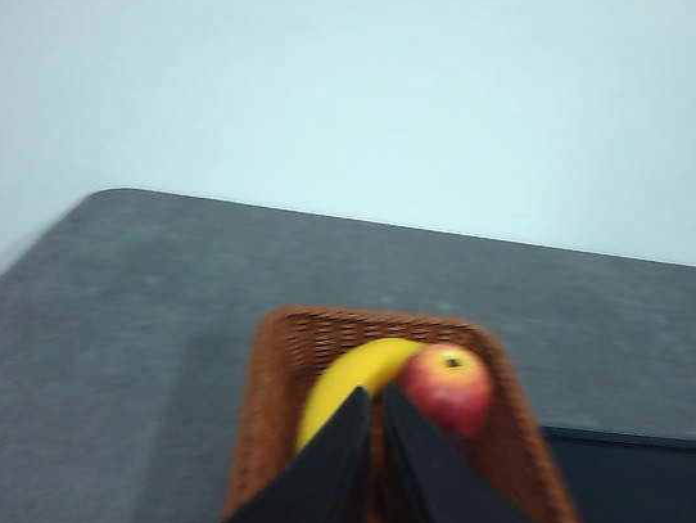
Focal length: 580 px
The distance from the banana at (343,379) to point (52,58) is 53.3 cm.
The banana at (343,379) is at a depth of 41.8 cm.
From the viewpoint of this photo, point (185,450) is 41.5 cm away.
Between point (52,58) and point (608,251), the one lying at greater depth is point (608,251).
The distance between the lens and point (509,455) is 39.0 cm.
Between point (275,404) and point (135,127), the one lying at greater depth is point (135,127).
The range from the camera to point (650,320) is 67.7 cm.
